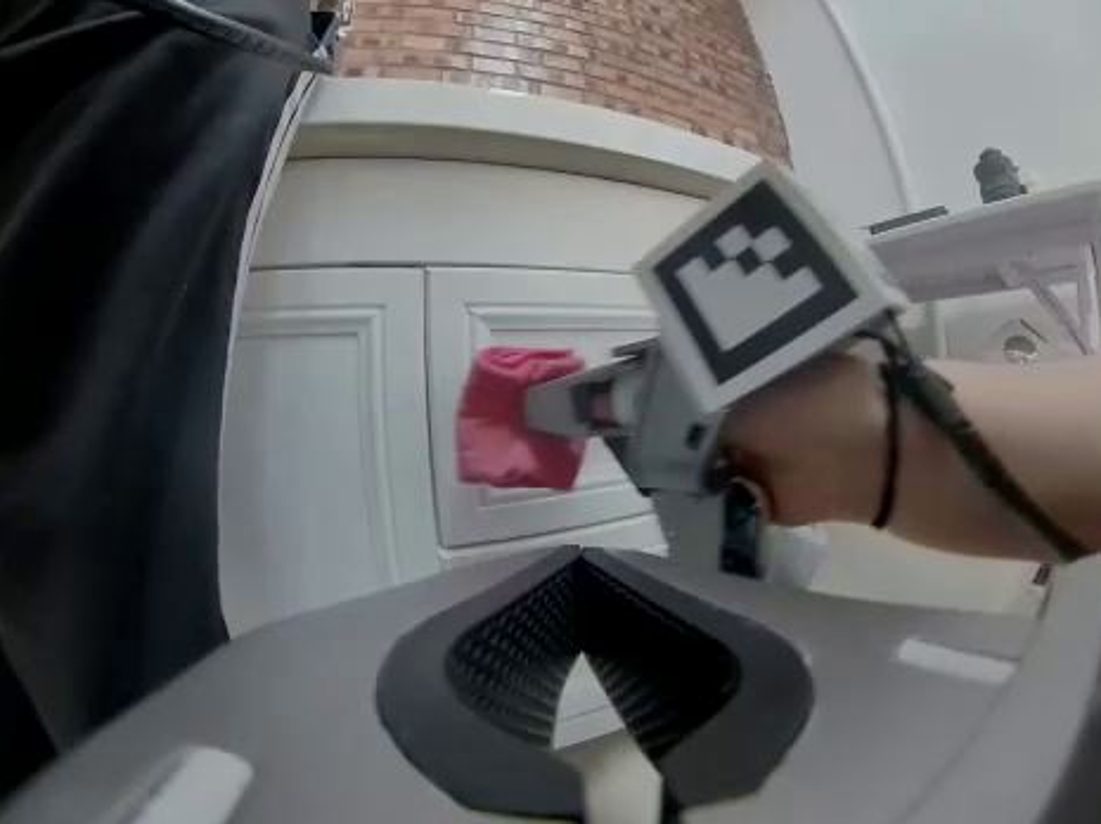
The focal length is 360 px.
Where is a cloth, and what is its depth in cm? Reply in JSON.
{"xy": [512, 417], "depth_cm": 21.9}
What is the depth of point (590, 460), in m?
0.31
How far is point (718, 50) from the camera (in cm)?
100.8
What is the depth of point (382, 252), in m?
0.25
